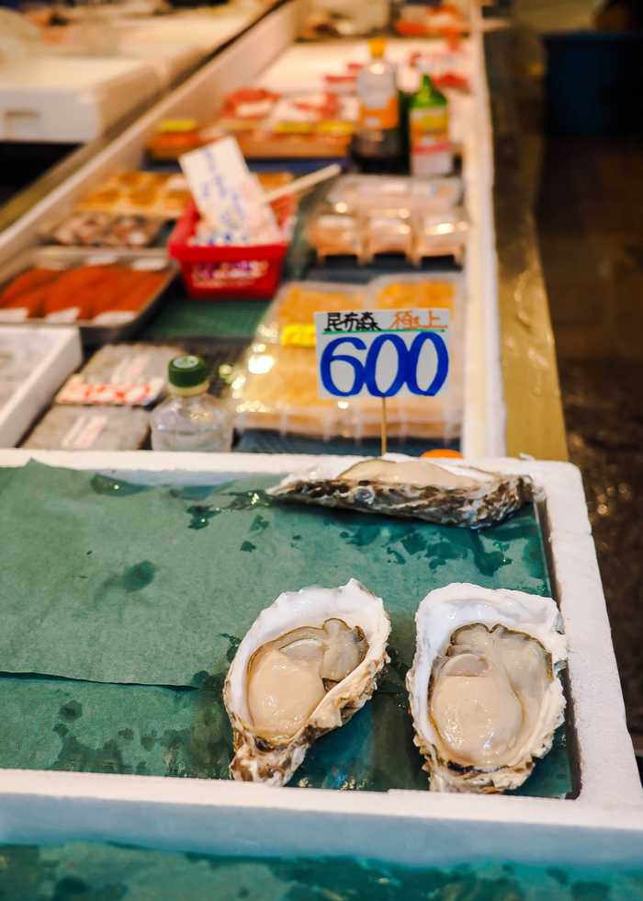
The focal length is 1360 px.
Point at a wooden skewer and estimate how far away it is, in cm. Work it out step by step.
Position in the image: (304, 182)
Edge pixels: (265, 199), (341, 166)
Span in the image = sqrt((341 - 265)**2 + (199 - 166)**2) = 83 px
True span ~ 8.8 cm
Distance = focal length * true span / span in the image = 1360 * 8.8 / 83 = 144.2 cm
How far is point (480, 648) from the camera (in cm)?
83.3
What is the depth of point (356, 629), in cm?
84.3
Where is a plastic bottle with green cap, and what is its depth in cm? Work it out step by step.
Position in the image: (191, 411)
Edge pixels: (184, 357), (196, 450)
Span in the image = sqrt((196 - 184)**2 + (450 - 357)**2) = 94 px
True span ~ 7.2 cm
Distance = focal length * true span / span in the image = 1360 * 7.2 / 94 = 104.2 cm
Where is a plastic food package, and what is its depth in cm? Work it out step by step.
Position in the image: (390, 219)
Edge pixels: (310, 221), (466, 215)
Span in the image = sqrt((466 - 310)**2 + (221 - 215)**2) = 156 px
True span ~ 16.3 cm
Distance = focal length * true span / span in the image = 1360 * 16.3 / 156 = 142.1 cm
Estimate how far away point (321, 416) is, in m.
1.108
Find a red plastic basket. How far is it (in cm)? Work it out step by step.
Position in the image: (225, 264)
Edge pixels: (168, 247), (278, 279)
Span in the image = sqrt((278 - 168)**2 + (279 - 247)**2) = 115 px
True span ~ 11.2 cm
Distance = focal length * true span / span in the image = 1360 * 11.2 / 115 = 132.5 cm
